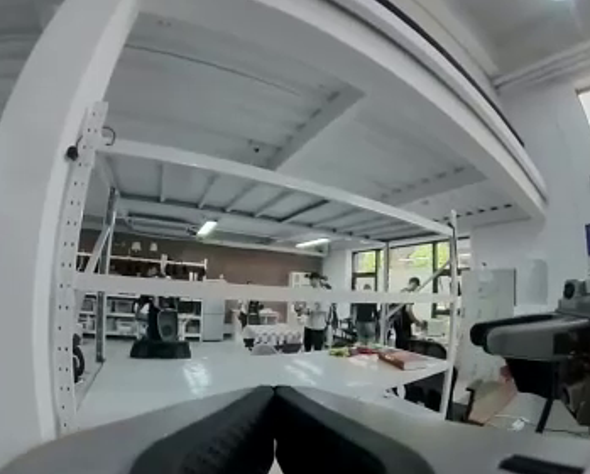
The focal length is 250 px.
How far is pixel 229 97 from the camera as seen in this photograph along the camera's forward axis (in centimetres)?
191.3

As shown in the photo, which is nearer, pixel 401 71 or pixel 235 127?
pixel 401 71

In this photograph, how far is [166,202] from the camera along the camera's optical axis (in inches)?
49.27

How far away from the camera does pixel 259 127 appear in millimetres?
2330

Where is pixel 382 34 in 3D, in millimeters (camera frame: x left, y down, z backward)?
(-550, -1228, -1324)

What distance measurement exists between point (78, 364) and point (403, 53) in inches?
97.25

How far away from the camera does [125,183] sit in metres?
1.015

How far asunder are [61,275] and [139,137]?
2.367m

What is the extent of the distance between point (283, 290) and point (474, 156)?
217.1cm

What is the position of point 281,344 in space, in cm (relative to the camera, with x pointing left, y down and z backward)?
(18.1, 157.2, -351.3)

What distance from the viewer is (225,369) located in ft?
3.659

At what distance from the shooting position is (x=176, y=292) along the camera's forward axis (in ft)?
2.320

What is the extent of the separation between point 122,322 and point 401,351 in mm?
5249

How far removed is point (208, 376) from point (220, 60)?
193.8 centimetres

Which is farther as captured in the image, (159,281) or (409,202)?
(409,202)

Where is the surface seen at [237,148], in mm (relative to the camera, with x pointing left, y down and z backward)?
(609, -974, -2667)

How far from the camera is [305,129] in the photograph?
227.0 centimetres

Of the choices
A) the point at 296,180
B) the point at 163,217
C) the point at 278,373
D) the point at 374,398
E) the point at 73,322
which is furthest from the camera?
the point at 163,217

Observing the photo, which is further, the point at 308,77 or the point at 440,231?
the point at 308,77

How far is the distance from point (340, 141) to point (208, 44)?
1.525 meters

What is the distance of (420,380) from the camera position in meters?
1.775

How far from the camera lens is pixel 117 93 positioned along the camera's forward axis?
1695 mm

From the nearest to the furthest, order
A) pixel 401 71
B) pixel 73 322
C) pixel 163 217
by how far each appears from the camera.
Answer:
pixel 73 322 → pixel 401 71 → pixel 163 217
